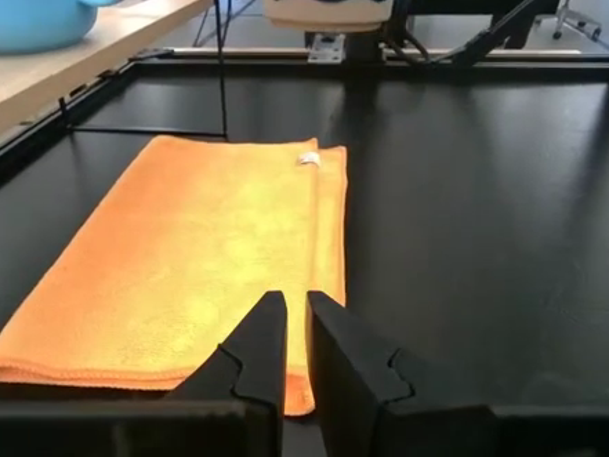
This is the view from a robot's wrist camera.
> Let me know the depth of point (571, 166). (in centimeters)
44.5 cm
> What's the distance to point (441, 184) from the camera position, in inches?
16.3 in
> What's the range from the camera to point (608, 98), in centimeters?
59.0 cm
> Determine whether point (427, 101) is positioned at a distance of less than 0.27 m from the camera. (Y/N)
N
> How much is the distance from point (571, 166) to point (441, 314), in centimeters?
25.7 cm
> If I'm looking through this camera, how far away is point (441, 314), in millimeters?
281 mm
